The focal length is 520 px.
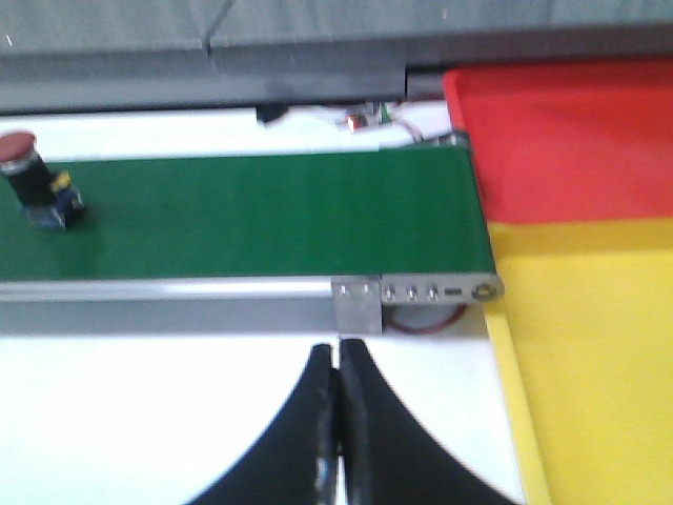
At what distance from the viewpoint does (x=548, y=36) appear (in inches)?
21.48

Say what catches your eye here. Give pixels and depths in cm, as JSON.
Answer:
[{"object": "red tray", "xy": [568, 138], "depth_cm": 53.1}]

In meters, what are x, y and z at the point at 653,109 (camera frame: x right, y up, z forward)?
(0.339, 0.138, 0.552)

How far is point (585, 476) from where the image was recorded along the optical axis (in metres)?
0.31

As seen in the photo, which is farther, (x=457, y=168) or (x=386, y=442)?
(x=457, y=168)

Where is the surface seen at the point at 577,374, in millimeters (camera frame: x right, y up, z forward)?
(167, -91, 357)

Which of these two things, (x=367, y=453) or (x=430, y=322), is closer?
(x=367, y=453)

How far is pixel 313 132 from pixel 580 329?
1.143 feet

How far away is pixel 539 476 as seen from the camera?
11.54 inches

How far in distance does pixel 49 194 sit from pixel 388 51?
0.37 m

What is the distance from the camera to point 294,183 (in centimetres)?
42.0

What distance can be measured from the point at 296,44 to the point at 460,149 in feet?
0.80

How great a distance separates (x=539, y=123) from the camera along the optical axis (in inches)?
21.77

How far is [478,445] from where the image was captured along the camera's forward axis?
33.0cm

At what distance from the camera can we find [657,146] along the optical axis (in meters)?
0.51

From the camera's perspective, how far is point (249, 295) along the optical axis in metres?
0.36

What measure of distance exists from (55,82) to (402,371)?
53.3 cm

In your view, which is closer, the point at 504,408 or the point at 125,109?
the point at 504,408
